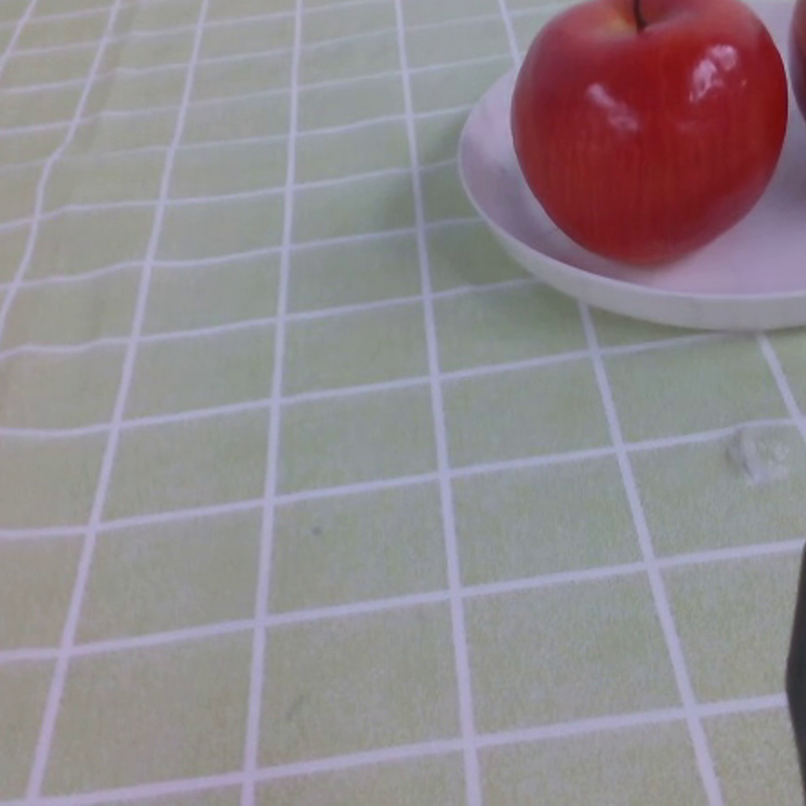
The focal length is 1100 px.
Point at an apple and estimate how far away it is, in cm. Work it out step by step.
Position in the image: (650, 88)
Edges: (525, 181), (779, 54)
Apparent span = sqrt((779 - 525)**2 + (181 - 54)**2) = 284 px
True span ~ 8.0 cm
Depth = focal length * true span / apparent span = 1100 * 8.0 / 284 = 31.0 cm
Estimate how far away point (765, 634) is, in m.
0.253
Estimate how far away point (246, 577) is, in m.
0.283
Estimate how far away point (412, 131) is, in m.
0.436
